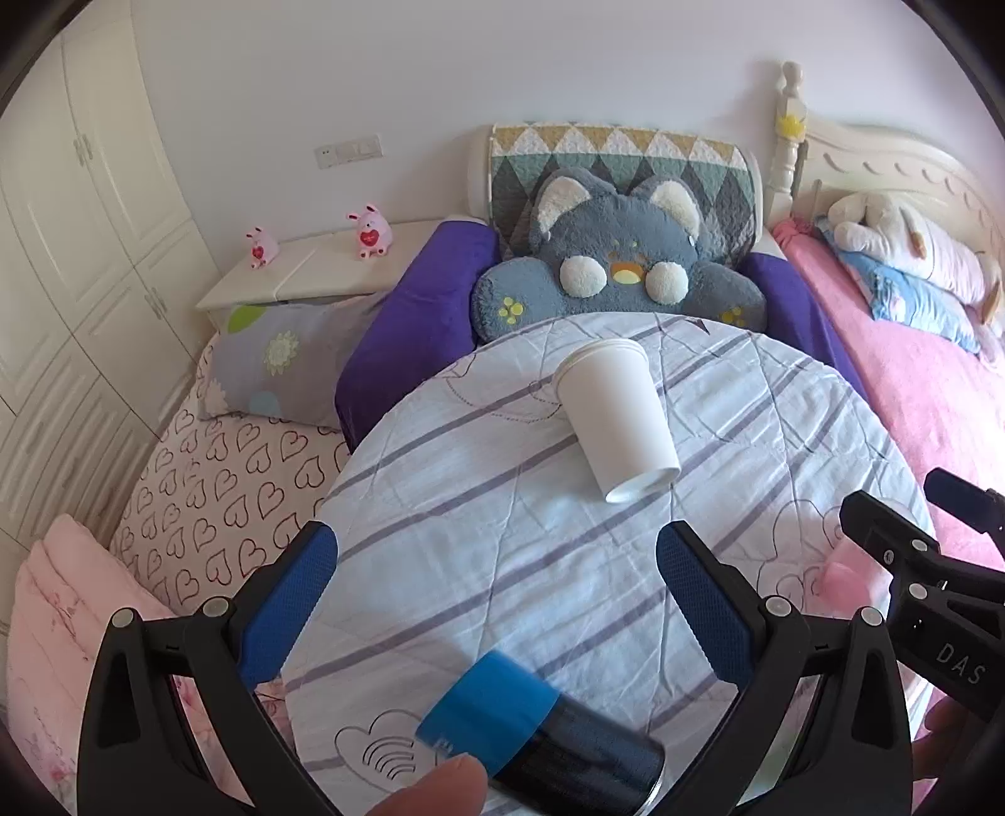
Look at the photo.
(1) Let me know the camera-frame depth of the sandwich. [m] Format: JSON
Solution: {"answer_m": null}
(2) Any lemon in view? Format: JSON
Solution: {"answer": false}
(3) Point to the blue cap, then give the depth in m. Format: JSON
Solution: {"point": [492, 712], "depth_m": 0.130}
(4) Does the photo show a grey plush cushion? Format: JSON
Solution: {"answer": true}
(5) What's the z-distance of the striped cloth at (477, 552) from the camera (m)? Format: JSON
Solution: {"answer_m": 0.238}
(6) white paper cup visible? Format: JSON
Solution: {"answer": true}
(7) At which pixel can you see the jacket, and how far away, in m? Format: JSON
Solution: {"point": null, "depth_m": null}
